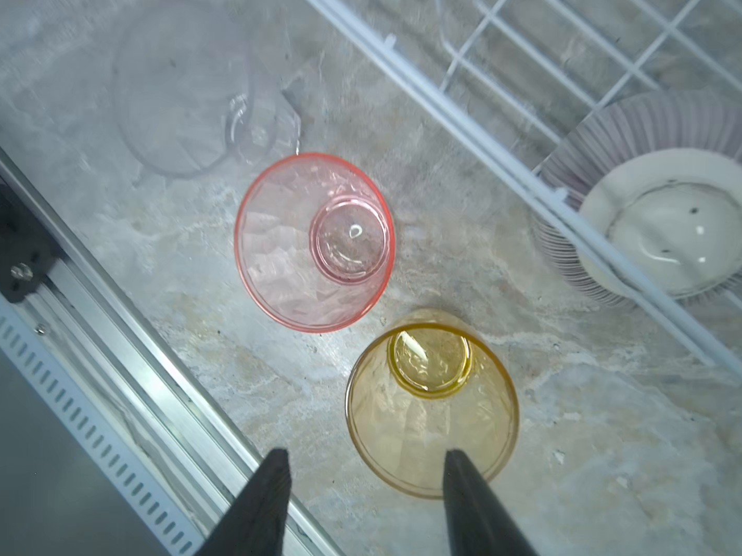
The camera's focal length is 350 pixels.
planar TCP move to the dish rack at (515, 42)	right 0.101m and up 0.109m
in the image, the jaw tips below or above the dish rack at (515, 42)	below
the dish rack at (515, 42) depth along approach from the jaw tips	0.204m
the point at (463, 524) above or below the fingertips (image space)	below
